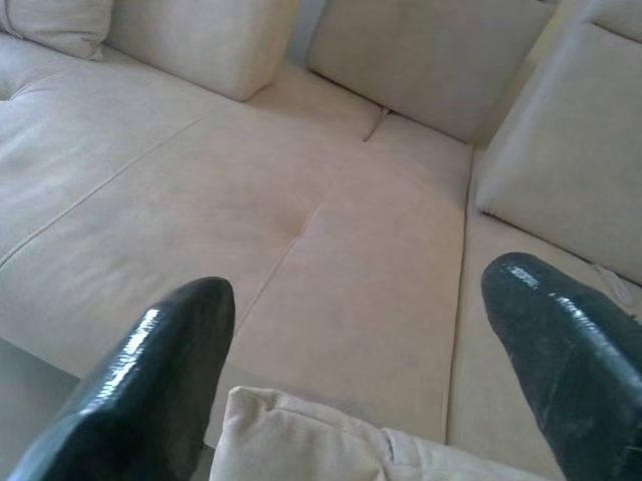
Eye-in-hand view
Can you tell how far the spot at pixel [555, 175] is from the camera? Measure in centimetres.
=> 83.9 cm
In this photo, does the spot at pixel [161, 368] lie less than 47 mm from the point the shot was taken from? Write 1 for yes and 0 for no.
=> 0
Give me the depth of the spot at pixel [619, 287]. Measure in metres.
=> 0.857 m
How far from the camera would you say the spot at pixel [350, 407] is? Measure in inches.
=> 18.3 in
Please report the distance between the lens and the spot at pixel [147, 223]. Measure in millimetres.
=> 549 mm
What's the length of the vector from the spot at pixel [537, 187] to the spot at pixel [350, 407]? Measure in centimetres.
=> 65.4 cm
